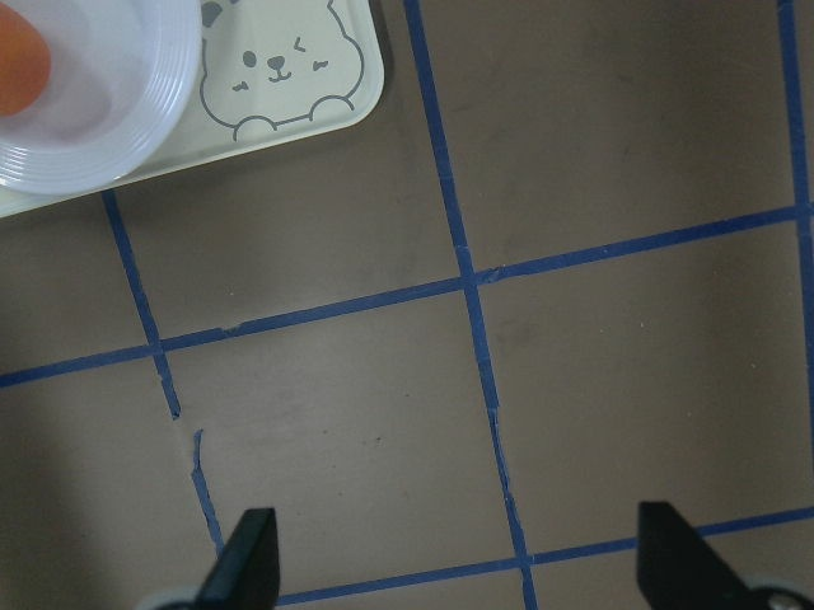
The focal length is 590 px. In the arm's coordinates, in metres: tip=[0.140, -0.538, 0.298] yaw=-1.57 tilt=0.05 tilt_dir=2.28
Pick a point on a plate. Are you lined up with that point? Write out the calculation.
Plate: pixel (125, 56)
Where the gripper would land: (441, 327)
Offset right in the image ~ -0.215 m
Offset up in the image ~ 0.195 m
Image right, in the arm's axes = (cos(yaw), sin(yaw)) = (cos(-1.57), sin(-1.57)) = (0.001, -1.000)
Image up, in the arm's axes = (-sin(yaw), cos(yaw)) = (1.000, 0.001)
Move = offset right * image right + offset up * image up = -0.215 * (0.001, -1.000) + 0.195 * (1.000, 0.001) = (0.195, 0.215) m
New position = tip + move = (0.140, -0.538) + (0.195, 0.215) = (0.335, -0.323) m
Length of the move = sqrt(0.195**2 + 0.215**2) = 0.290 m
Lined up (within 0.02 m)? 0.290 >= 0.02, so no
